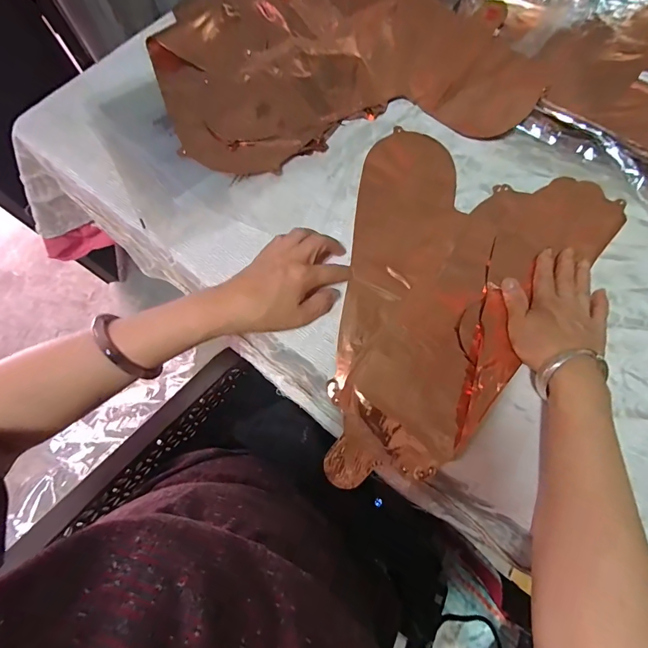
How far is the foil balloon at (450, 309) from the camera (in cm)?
37.8
